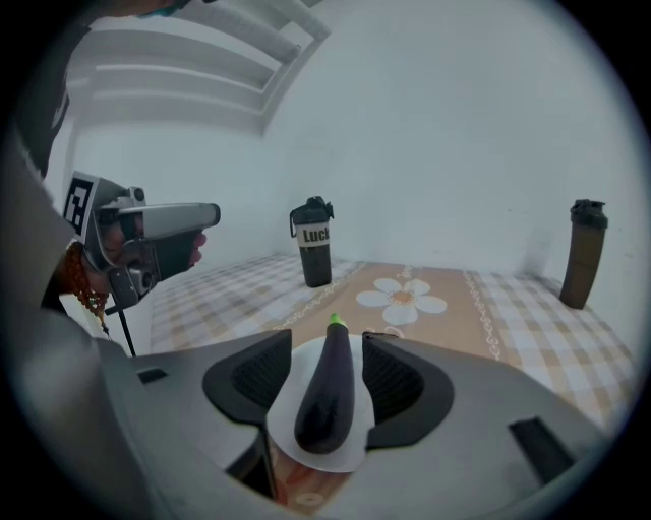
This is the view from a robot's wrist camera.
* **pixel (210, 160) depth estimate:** 55.0 cm
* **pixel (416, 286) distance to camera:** 32.9 cm
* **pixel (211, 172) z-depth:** 56.5 cm
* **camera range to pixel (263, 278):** 48.1 cm
